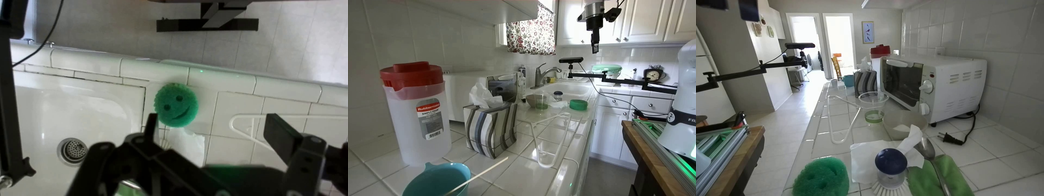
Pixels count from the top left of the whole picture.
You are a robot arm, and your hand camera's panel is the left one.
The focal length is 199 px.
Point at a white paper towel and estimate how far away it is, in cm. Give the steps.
Pixel: (187, 145)
Edges: (167, 136), (204, 153)
Span in the image = √((204 - 167)² + (153 - 136)²) = 41 px
Physical span ≈ 9.7 cm
Distance = focal length × physical span / span in the image = 199 × 9.7 / 41 = 47.1 cm
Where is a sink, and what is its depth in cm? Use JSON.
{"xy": [81, 108], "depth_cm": 66.5}
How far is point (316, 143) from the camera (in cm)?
11.2
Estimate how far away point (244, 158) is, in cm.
50.0
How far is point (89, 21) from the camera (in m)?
1.252
